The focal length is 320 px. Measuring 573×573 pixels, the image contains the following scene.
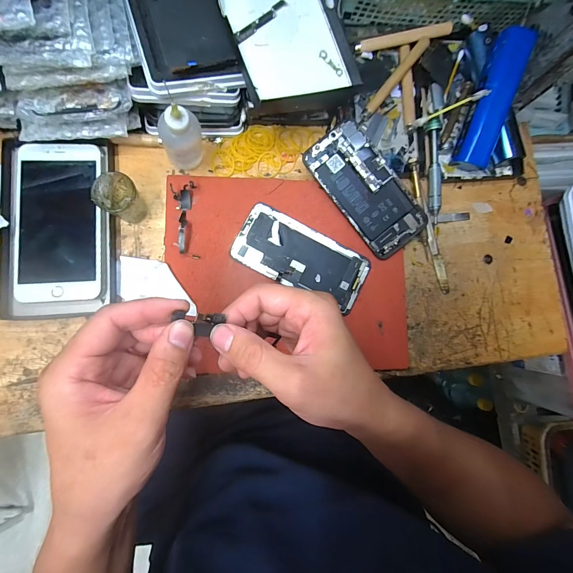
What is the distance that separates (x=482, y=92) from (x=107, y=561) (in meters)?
0.505

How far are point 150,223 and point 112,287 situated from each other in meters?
0.075

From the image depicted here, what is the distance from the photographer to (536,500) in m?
0.262

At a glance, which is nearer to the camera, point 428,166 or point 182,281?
point 182,281

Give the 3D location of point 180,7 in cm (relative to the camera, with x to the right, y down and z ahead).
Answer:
(-9.3, -24.5, 27.9)

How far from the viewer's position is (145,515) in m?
0.383

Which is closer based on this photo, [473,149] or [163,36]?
[163,36]

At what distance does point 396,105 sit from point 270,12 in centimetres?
16.4

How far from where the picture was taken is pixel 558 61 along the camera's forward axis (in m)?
0.313

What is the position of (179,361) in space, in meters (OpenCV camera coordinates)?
(-0.064, 0.045, 0.191)

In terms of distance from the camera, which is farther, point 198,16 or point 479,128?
point 479,128

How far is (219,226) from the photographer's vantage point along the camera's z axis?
33.2 centimetres

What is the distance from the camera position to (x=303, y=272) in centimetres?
33.3

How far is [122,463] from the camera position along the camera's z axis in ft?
0.564

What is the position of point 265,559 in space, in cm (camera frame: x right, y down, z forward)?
(-1.7, 21.3, 24.7)

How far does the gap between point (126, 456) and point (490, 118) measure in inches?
16.92

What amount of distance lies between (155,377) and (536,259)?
420 mm

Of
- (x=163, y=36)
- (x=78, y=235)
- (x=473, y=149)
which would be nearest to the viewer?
(x=163, y=36)

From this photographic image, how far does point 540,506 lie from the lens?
262 mm

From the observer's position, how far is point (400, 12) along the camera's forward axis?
337mm

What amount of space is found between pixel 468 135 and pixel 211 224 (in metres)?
0.287

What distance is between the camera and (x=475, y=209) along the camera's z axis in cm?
37.1

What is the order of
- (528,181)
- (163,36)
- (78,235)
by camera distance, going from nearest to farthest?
(163,36)
(78,235)
(528,181)
